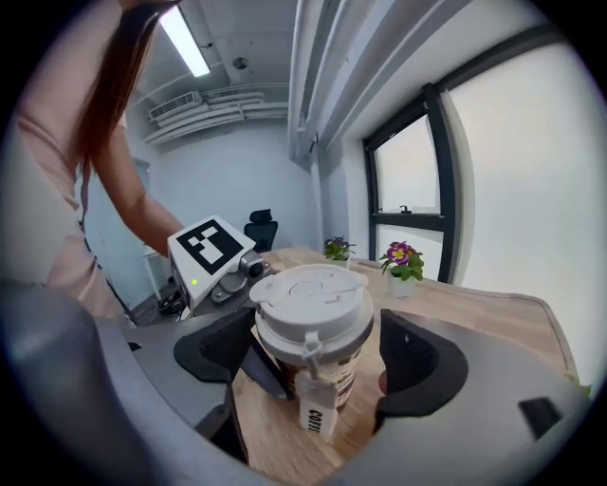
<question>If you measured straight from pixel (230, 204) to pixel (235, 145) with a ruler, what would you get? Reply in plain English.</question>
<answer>Approximately 1061 millimetres.</answer>
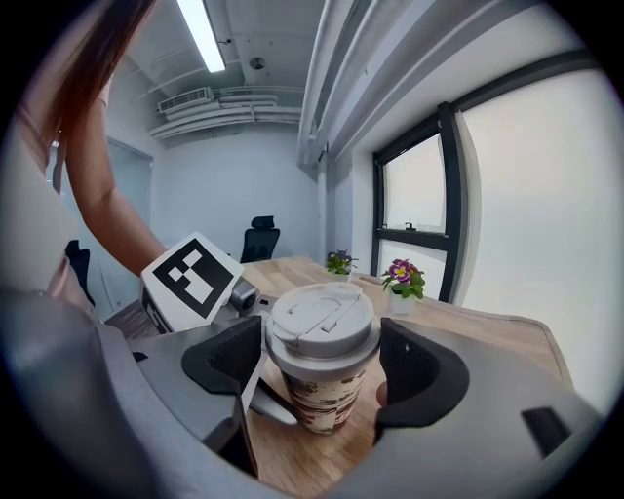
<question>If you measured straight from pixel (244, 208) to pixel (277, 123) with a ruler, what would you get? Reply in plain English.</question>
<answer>Approximately 1624 millimetres.</answer>
